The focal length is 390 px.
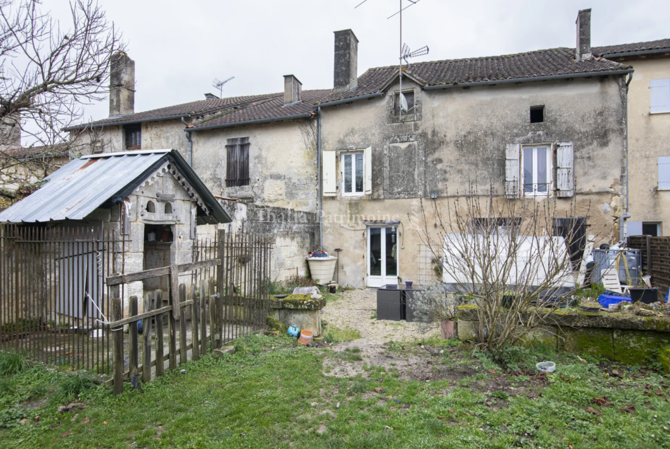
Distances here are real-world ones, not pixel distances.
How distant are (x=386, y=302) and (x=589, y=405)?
518 cm

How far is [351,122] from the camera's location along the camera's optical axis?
1389 cm

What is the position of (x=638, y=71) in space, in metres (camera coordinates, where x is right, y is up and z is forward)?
(10.74, 5.42, 13.79)

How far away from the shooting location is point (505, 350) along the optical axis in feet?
16.7

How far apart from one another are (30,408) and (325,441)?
10.1 feet

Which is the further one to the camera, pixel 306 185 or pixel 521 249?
pixel 306 185

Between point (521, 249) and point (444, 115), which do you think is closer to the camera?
point (521, 249)

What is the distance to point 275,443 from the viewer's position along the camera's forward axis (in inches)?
133

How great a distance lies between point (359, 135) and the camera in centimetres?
1375

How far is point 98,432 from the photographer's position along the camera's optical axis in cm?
356

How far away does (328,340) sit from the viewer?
6.89 meters

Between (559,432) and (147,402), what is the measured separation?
153 inches

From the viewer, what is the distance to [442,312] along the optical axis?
774 cm

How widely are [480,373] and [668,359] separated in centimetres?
206

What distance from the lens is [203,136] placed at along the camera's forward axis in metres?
15.9

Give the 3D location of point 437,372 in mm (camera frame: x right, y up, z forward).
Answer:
(1282, -1850, 4940)

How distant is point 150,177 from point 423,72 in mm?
11287

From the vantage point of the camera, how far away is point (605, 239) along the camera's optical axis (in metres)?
11.5

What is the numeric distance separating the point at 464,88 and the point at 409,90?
1.77 metres

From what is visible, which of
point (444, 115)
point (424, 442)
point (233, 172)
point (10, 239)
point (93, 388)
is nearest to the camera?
point (424, 442)

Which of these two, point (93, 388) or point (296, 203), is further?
point (296, 203)

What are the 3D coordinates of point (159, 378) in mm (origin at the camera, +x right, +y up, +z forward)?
(-2054, -1803, 4650)

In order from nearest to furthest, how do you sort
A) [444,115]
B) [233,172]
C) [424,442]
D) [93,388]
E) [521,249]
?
[424,442] → [93,388] → [521,249] → [444,115] → [233,172]
